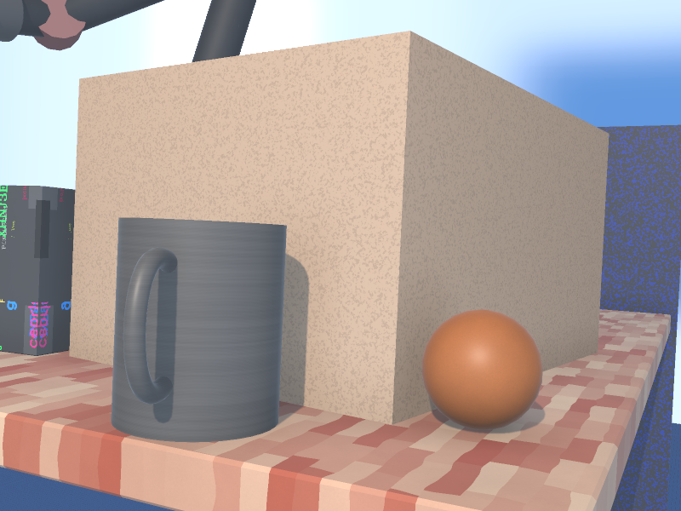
The camera's distance to the box located at (36, 268) comes out to 0.577 m.
The camera's distance to the ball located at (482, 370) comes out to 0.380 m.
The camera's distance to pixel (201, 234) comes out to 0.358 m.
The camera's distance to the mug located at (197, 329) comes out to 0.359 m.
The camera's distance to pixel (81, 280) comes out to 0.576 m.
The camera's distance to pixel (327, 233) comes out to 0.439 m.
